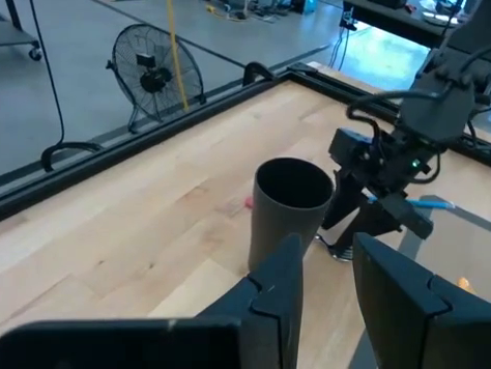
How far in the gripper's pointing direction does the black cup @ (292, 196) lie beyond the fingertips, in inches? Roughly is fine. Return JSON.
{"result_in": 9}
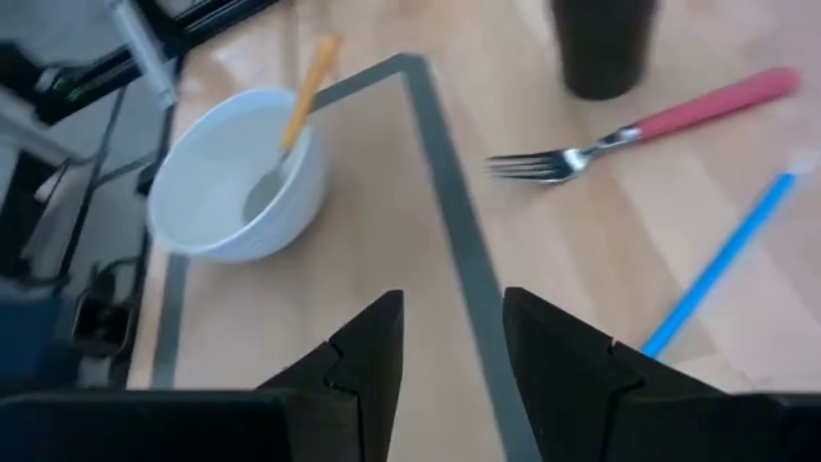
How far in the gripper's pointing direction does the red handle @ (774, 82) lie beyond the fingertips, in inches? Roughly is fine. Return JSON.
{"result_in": 7}
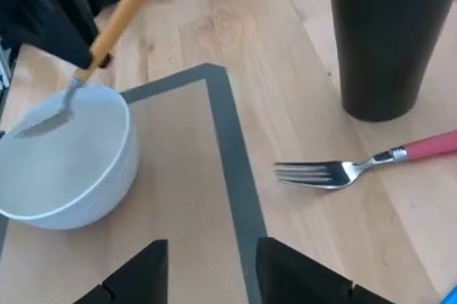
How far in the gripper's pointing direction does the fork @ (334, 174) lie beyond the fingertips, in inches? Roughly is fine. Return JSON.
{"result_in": 7}
